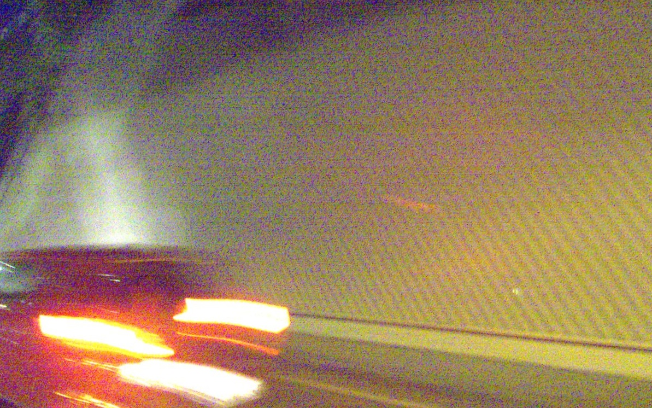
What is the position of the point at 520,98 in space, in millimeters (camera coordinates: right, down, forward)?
(1930, -1016, 5687)

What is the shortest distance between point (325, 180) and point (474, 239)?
6.80 ft

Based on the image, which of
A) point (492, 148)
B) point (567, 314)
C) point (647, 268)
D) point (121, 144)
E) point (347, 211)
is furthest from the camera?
point (121, 144)

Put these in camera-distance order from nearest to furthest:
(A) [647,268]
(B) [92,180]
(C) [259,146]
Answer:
1. (A) [647,268]
2. (C) [259,146]
3. (B) [92,180]

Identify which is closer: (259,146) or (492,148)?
(492,148)

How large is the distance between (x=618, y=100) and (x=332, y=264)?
3.55 metres

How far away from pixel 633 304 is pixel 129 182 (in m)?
7.97

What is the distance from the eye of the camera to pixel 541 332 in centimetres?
539

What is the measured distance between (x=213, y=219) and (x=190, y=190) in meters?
0.71

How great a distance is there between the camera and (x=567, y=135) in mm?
5344

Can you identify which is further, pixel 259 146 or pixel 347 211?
pixel 259 146

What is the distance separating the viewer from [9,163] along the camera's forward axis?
13640 mm

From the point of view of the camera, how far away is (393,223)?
643 centimetres

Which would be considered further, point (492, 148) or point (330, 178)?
point (330, 178)

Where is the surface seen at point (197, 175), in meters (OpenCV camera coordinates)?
(-2.04, -0.44, 8.56)

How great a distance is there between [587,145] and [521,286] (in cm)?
143

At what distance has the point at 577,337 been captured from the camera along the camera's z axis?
17.3 ft

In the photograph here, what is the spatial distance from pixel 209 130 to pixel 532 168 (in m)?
4.85

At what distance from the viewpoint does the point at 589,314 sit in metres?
5.18

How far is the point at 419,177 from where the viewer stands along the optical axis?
6.23 meters

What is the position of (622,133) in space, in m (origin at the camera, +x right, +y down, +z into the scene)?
(2.59, -0.60, 5.05)

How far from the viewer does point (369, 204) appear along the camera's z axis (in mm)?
6646

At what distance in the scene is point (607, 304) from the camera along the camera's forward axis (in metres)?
5.09
